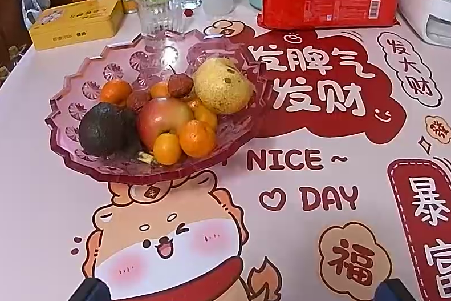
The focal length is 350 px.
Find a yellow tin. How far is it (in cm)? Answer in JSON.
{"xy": [77, 22], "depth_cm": 56.5}
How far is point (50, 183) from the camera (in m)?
0.408
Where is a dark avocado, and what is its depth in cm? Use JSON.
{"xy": [105, 129], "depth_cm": 35.9}
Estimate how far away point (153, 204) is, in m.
0.390
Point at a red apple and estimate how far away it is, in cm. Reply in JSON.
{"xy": [162, 119], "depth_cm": 38.4}
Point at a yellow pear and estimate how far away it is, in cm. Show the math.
Position in the image: (223, 85)
Edges: (201, 103), (241, 71)
Size in the image = √((241 - 201)² + (103 - 71)²) = 51 px
Real size ≈ 5.8 cm
Distance = focal length · real size / size in the image = 350 · 5.8 / 51 = 39.8 cm
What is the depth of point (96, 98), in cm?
44.3
